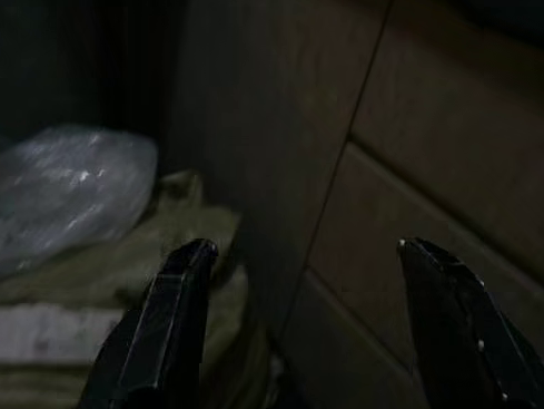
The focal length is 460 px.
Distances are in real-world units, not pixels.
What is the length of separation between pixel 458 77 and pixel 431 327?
0.371 metres

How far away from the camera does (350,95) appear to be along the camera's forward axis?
516mm

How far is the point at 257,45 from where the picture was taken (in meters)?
0.623

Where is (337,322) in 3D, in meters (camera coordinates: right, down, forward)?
(0.098, 0.174, 0.672)

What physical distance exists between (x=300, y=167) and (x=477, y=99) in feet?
0.890

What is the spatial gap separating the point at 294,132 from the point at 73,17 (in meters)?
0.489

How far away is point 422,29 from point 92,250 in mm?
495

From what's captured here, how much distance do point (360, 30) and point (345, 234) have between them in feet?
0.831

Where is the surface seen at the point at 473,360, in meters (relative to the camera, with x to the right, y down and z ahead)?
(0.033, 0.025, 0.074)

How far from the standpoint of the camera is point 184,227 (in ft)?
2.142

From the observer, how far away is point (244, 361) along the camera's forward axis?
71.1cm

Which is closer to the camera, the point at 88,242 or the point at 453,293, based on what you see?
the point at 453,293

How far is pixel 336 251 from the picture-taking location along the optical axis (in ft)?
2.035

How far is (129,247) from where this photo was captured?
61.2 cm

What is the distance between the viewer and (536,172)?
0.376 meters

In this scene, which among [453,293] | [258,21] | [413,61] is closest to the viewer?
[453,293]

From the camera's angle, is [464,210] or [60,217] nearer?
[464,210]

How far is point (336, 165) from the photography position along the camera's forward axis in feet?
1.870

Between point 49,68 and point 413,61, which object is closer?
point 413,61

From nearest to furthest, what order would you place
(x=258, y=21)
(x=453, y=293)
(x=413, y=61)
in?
(x=453, y=293)
(x=413, y=61)
(x=258, y=21)

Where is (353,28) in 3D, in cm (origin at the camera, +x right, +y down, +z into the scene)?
(8.8, -19.2, 48.5)

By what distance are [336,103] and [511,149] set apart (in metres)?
0.212

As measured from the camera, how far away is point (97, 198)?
63.6 centimetres
